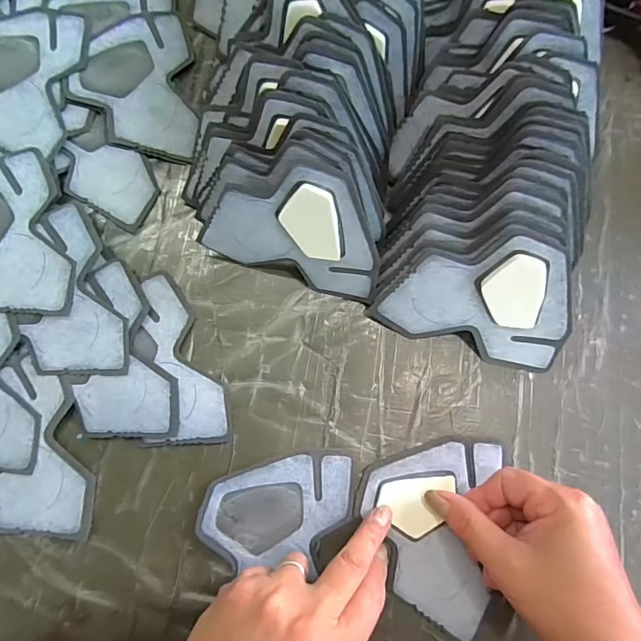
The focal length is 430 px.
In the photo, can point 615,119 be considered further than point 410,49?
Yes

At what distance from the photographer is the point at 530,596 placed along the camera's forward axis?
0.23m

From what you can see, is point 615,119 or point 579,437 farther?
point 615,119

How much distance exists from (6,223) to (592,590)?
432 millimetres

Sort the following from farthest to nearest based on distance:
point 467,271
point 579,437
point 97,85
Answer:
point 97,85, point 579,437, point 467,271

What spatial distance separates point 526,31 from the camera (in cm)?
26.2

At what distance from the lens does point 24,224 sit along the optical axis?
0.31 meters

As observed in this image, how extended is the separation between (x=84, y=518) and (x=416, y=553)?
0.22m

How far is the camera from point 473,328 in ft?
0.98

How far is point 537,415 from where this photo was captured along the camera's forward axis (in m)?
0.31

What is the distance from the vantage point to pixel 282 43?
0.28 meters

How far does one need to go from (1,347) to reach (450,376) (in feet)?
1.05

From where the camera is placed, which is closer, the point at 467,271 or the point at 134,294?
the point at 467,271

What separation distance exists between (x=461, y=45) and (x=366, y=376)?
0.24 metres

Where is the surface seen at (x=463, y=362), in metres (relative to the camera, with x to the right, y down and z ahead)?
(0.106, 0.031, 0.314)

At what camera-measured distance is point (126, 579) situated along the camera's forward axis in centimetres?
27.7

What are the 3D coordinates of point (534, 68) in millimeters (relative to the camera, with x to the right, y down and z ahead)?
(133, -157, 264)

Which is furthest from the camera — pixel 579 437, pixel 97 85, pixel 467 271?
pixel 97 85

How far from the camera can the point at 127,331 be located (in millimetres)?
302

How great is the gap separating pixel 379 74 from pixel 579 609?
0.33 m

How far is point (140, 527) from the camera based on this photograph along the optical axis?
0.29 meters

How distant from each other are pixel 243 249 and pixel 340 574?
8.48 inches

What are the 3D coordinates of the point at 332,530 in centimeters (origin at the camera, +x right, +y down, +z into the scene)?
(0.8, 14.2, 28.8)
